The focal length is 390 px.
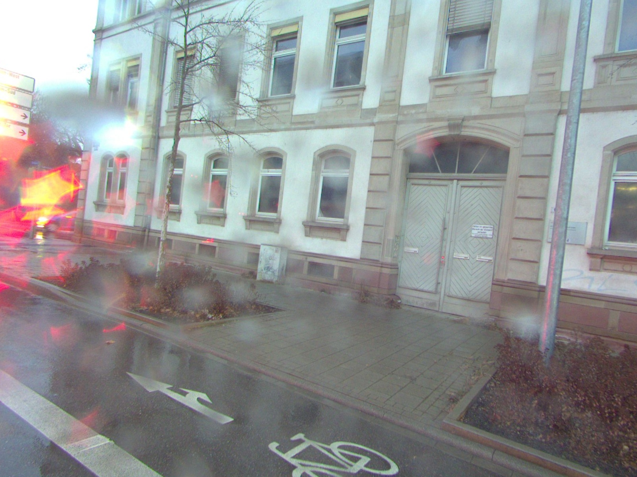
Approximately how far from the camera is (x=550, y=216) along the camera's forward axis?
25.5ft

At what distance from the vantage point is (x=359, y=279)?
10026mm

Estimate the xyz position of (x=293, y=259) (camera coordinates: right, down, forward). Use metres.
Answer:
(-0.73, 0.59, 11.53)

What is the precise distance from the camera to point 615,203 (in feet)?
23.9

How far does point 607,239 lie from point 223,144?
445 inches

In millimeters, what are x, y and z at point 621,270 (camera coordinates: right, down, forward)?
(5677, 585, 6987)

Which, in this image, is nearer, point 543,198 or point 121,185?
point 543,198

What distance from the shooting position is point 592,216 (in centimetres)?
734

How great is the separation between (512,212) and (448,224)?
1.56 meters

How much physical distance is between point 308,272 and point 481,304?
4731 millimetres

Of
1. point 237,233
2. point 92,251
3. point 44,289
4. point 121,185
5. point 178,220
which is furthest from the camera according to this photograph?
point 121,185

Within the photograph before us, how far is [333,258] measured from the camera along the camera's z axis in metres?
10.7

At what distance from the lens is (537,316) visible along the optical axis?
7681 millimetres

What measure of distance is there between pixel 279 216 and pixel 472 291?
5.93 meters

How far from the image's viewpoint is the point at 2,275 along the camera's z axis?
8.72m

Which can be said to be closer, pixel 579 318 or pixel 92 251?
pixel 579 318

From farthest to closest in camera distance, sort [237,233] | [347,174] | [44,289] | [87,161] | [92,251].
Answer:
[87,161], [92,251], [237,233], [347,174], [44,289]

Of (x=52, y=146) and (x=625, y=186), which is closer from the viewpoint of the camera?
(x=625, y=186)

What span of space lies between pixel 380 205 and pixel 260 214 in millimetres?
4434

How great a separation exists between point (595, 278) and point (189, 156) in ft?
42.5

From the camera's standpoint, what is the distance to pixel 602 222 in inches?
284

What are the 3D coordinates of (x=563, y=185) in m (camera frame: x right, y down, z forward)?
(4.95, -1.04, 7.64)

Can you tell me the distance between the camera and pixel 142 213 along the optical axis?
51.4ft
